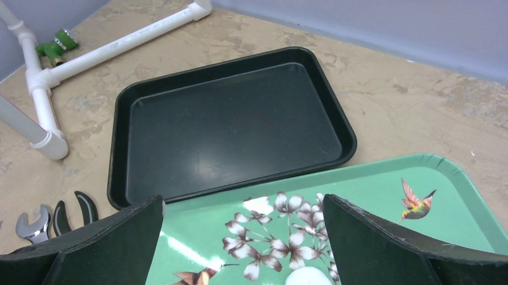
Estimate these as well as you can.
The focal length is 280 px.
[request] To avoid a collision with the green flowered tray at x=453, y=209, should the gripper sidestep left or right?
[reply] Left.
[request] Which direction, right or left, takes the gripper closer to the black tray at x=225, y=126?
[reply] Left.
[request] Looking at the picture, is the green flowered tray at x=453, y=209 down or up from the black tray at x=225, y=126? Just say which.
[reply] Down.
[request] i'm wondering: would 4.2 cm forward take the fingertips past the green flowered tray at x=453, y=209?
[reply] Nope.
